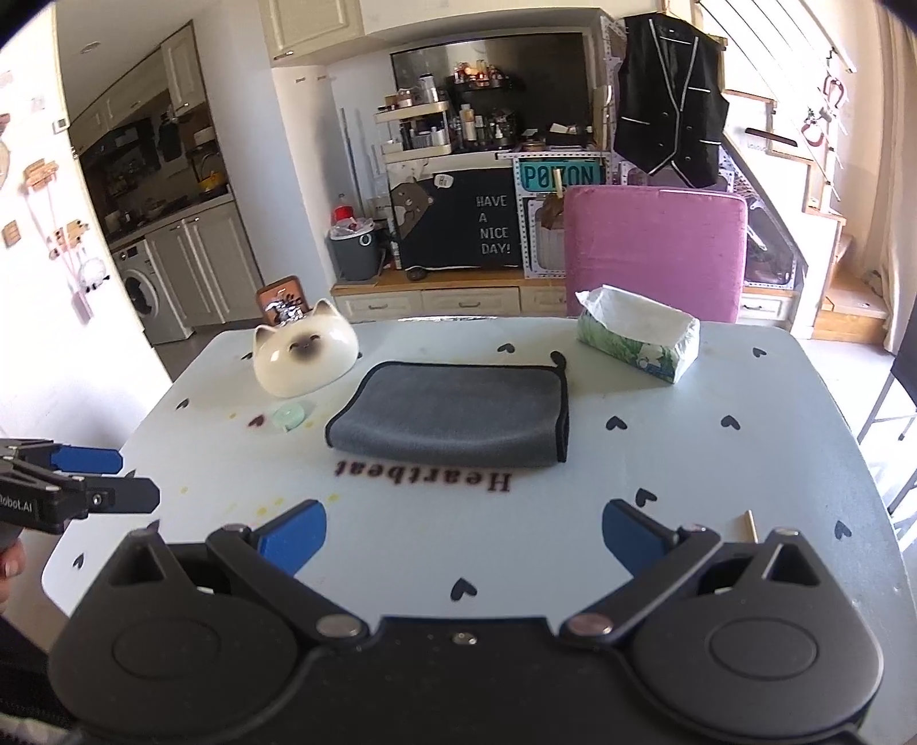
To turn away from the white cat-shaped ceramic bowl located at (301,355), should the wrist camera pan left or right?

Right.

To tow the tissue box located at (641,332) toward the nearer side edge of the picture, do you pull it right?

Yes.

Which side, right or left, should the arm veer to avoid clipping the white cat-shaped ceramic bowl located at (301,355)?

Right.

